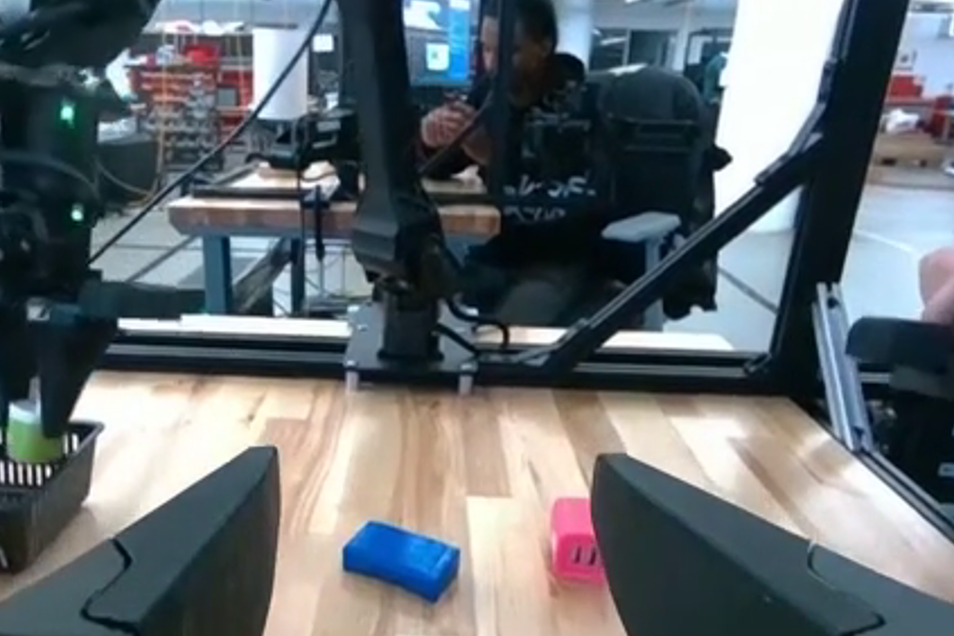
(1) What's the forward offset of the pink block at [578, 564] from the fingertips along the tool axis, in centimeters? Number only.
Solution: 26.6
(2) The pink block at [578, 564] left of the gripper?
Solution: no
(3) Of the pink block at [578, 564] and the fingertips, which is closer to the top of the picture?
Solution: the fingertips
